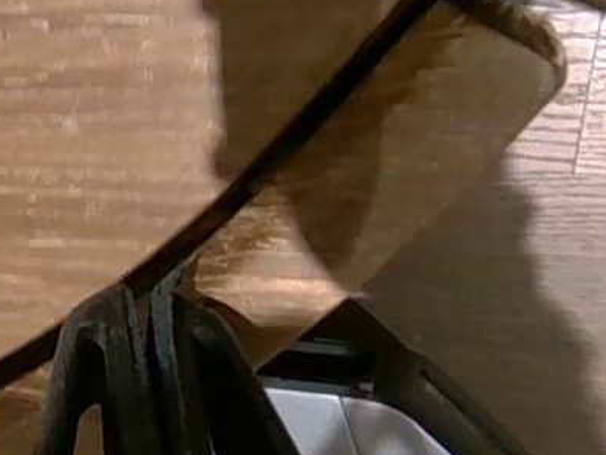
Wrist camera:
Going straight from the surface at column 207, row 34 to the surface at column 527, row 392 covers 692 mm.
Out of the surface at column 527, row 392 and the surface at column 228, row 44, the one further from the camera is the surface at column 527, row 392.
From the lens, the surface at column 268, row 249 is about 124 mm away.
